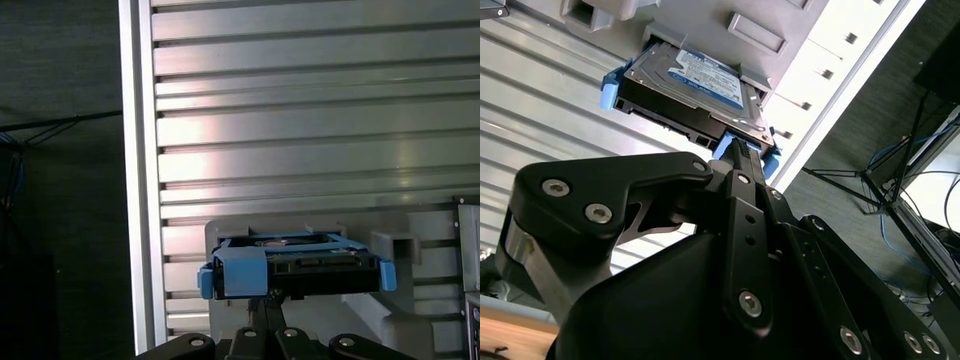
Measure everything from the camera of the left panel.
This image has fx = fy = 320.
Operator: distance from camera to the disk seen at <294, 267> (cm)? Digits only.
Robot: 19.4
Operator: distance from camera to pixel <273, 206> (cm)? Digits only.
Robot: 34.9
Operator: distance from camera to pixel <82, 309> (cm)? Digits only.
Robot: 117.3
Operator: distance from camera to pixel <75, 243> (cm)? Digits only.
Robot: 118.9
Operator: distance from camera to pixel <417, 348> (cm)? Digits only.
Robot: 19.6
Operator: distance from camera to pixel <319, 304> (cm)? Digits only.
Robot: 33.4
